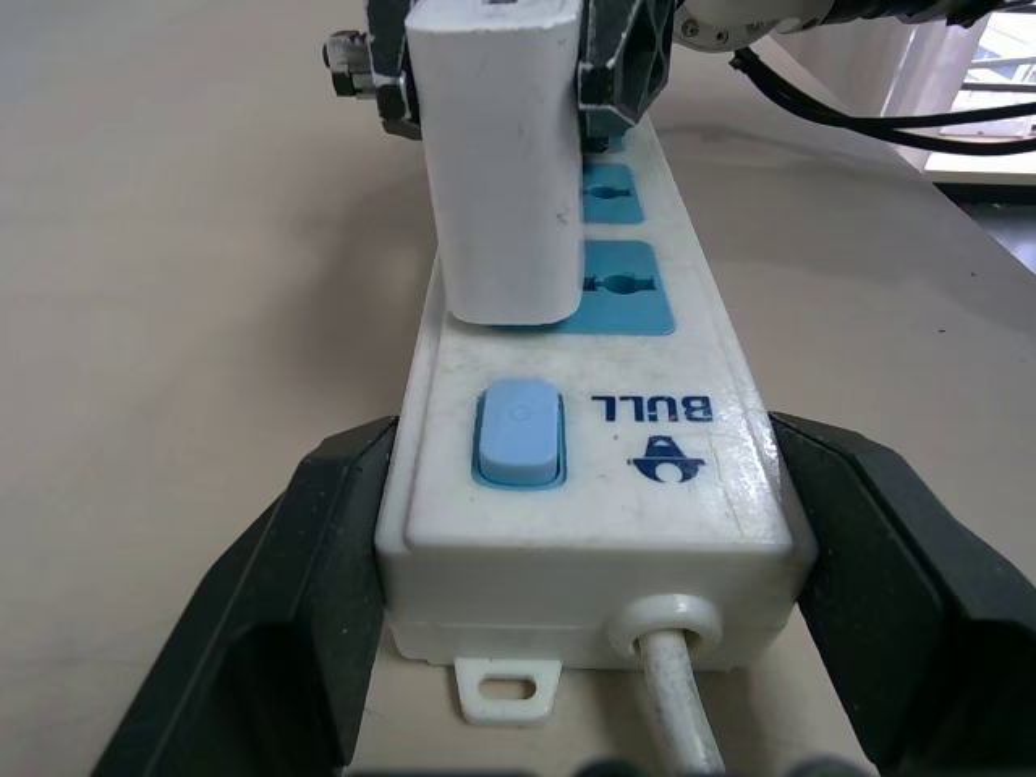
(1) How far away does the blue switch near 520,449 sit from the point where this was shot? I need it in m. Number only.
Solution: 0.087
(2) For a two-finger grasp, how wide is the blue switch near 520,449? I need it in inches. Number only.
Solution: 0.5
